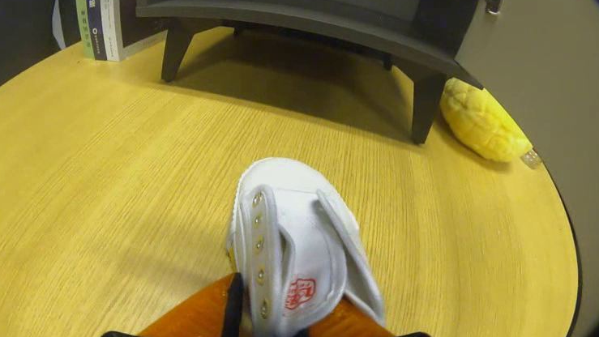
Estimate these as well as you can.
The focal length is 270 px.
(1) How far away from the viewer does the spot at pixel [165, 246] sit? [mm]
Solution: 166
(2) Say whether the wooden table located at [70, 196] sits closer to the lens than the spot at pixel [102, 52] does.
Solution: Yes.
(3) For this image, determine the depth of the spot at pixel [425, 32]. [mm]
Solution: 309
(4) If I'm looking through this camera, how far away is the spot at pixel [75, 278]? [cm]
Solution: 12.9
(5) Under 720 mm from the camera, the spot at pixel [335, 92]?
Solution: Yes.
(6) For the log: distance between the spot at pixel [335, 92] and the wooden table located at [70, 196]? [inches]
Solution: 13.2
